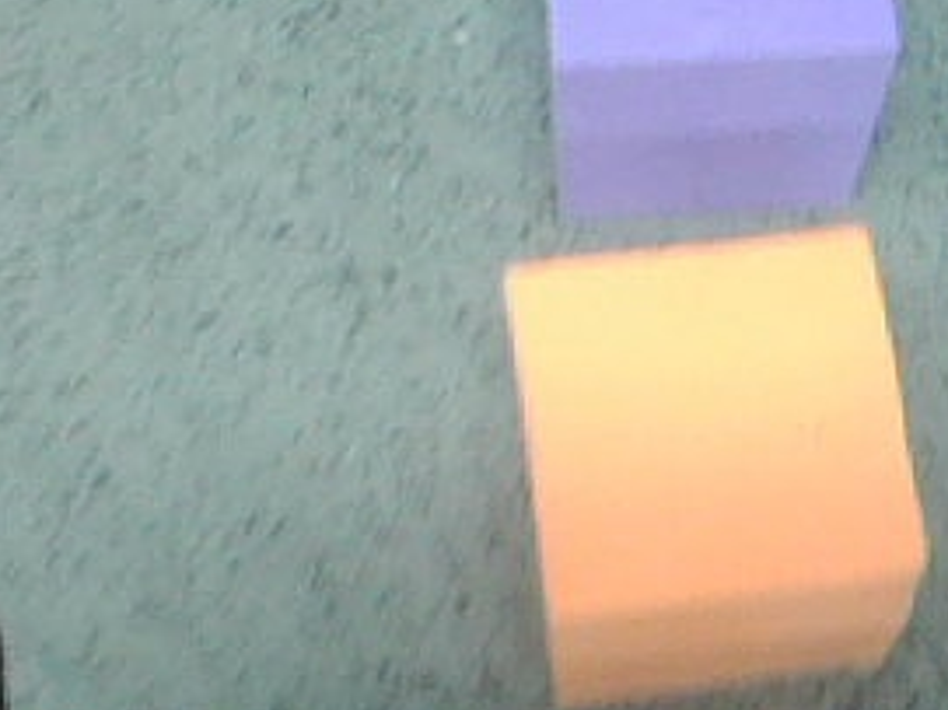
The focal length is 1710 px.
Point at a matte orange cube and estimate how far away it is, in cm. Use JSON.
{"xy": [715, 403], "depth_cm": 26.6}
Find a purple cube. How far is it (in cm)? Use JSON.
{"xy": [722, 15], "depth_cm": 29.9}
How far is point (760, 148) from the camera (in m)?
0.33
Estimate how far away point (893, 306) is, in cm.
34.1
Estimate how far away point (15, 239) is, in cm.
34.6
